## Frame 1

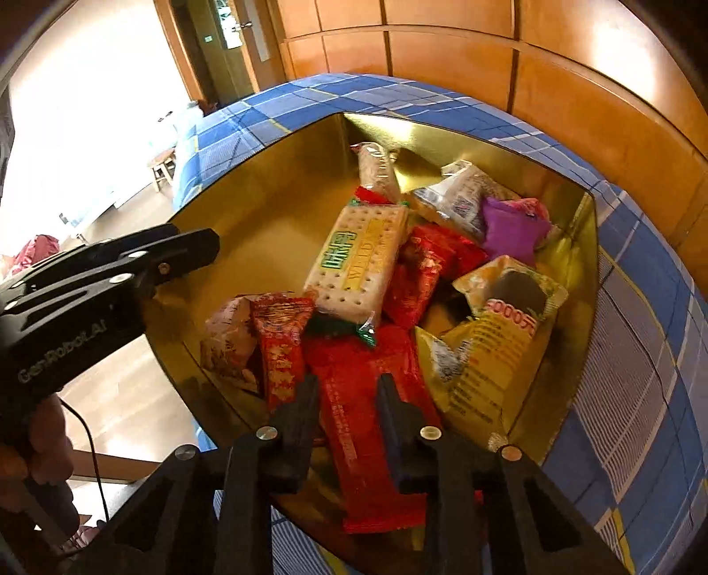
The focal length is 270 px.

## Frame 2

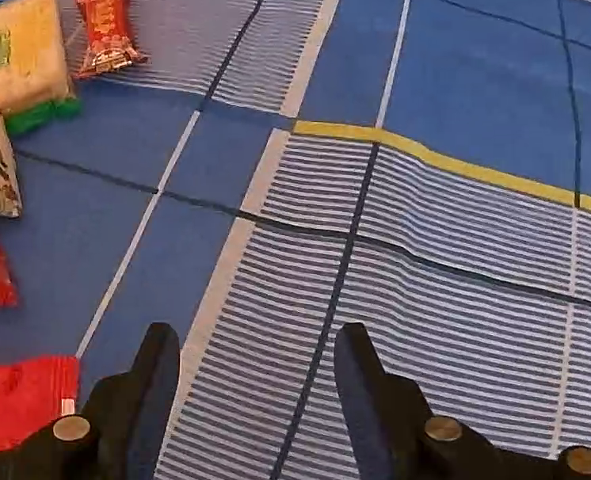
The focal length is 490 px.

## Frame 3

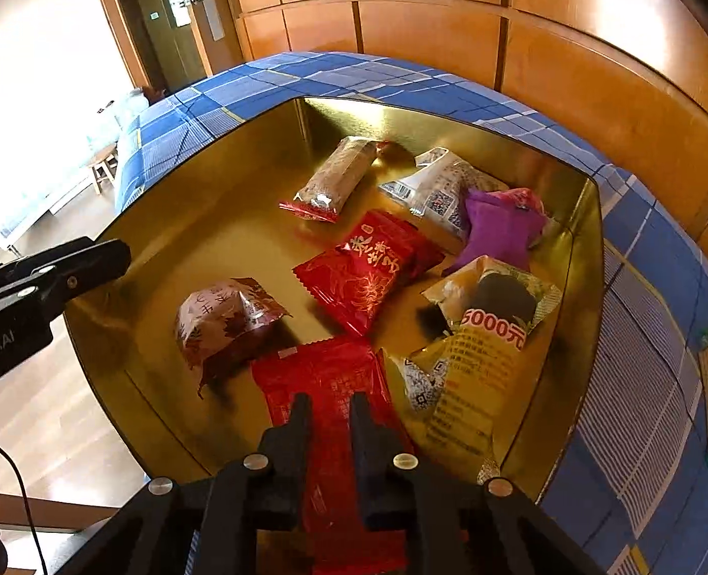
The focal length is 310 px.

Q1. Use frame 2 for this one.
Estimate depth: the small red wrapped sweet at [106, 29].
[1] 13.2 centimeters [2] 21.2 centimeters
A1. [2]

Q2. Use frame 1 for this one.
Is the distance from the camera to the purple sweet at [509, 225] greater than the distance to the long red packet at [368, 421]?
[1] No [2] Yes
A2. [2]

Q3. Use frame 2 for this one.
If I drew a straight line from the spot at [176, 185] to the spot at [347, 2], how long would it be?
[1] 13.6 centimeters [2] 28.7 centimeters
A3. [1]

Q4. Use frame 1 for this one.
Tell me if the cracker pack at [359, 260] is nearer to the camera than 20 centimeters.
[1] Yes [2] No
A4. [1]

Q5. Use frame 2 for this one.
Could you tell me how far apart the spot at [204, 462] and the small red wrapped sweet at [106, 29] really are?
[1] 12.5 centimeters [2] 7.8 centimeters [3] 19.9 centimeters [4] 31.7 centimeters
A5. [3]

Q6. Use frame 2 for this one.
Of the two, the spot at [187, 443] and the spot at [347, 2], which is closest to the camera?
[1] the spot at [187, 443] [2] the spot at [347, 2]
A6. [1]

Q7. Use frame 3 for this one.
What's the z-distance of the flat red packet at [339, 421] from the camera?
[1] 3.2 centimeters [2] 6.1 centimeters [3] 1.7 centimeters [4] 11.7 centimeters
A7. [4]

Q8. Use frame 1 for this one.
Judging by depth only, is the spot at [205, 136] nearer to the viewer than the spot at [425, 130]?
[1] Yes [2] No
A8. [2]

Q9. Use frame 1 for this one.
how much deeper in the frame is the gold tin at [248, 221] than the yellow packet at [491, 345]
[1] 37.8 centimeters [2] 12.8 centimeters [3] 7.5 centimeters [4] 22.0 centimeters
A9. [2]

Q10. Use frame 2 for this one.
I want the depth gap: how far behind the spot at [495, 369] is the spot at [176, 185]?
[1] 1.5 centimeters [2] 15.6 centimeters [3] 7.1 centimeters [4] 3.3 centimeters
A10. [4]

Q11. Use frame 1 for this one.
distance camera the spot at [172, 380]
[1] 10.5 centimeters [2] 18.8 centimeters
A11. [1]

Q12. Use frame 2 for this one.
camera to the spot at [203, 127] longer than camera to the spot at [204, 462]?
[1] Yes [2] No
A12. [1]

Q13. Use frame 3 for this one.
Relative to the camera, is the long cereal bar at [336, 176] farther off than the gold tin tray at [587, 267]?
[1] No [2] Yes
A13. [2]

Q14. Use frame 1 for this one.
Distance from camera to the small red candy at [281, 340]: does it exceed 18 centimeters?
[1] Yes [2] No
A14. [2]

